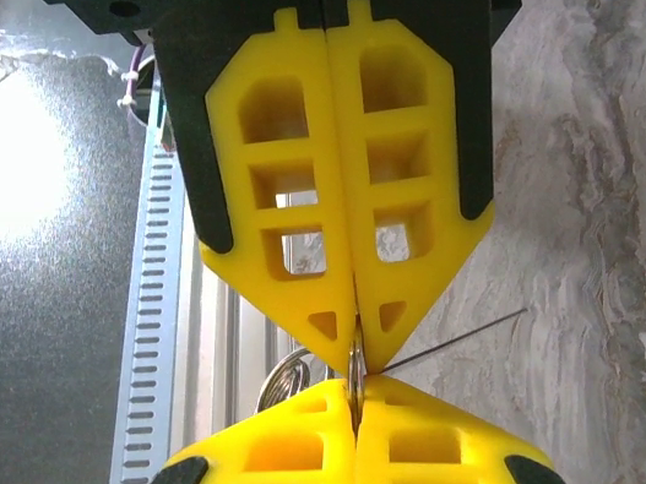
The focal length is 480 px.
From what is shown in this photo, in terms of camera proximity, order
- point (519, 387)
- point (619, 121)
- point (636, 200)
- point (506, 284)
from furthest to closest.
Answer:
point (619, 121), point (636, 200), point (506, 284), point (519, 387)

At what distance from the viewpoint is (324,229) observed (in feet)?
0.265

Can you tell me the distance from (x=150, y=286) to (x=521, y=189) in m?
0.333

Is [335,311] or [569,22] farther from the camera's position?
[569,22]

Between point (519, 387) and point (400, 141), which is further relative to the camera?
point (519, 387)

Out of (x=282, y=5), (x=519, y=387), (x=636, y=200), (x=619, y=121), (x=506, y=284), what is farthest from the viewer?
(x=619, y=121)

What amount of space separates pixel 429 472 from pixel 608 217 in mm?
435

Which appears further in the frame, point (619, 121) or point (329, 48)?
point (619, 121)

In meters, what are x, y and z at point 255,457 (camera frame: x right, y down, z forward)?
(-0.010, 0.031, 0.071)

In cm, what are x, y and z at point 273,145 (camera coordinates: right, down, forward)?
(-0.8, -1.6, 7.7)

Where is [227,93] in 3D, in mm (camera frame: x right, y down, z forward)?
(-15, -23, 75)

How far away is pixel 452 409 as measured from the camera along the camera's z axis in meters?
0.077

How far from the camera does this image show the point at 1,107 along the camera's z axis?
45.2cm

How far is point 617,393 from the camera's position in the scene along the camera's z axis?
1.200 feet

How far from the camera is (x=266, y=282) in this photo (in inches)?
3.30

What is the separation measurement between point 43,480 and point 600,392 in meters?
0.415

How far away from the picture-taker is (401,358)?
37.7 centimetres

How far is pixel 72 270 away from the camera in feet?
1.321

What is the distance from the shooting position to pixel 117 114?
0.451 meters

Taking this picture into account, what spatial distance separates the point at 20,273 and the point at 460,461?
0.426 meters

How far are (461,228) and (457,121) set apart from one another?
0.060ft

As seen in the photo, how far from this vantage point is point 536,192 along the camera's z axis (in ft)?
1.393

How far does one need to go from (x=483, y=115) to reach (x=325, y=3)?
0.031 meters
